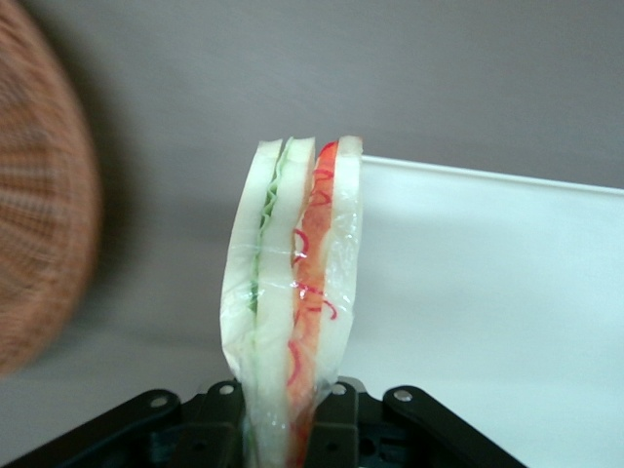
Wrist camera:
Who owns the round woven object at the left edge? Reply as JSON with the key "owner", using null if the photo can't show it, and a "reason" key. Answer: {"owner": null, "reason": "The photo does not show who owns it."}
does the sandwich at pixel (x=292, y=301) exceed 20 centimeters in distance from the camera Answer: No.
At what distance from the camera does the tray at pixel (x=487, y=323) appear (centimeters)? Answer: 29.6 centimeters.
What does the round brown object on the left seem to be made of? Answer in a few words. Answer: Woven wicker or rattan
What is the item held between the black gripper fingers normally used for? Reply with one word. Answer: Eating
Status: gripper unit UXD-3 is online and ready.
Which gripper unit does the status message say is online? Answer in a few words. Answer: Unit UXD-3
